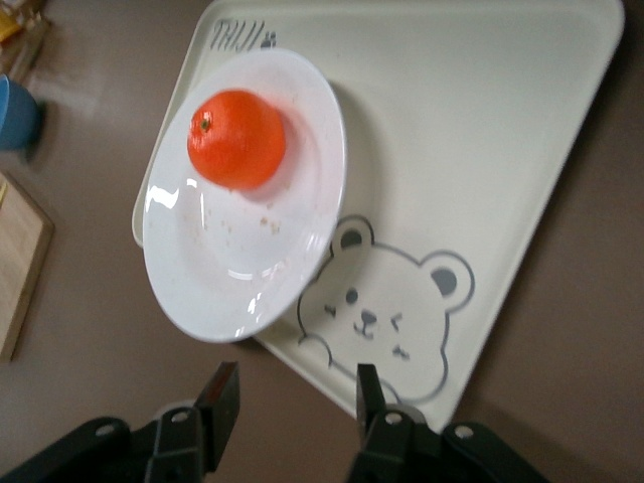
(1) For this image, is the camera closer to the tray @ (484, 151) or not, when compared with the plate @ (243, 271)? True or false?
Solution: True
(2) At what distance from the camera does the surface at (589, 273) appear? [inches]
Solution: About 7.2 in
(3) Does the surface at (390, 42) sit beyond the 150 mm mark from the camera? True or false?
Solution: True
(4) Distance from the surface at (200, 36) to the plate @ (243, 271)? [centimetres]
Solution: About 27.2 cm
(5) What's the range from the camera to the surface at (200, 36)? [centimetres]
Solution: About 41.2 cm
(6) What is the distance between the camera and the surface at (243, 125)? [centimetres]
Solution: About 27.2 cm
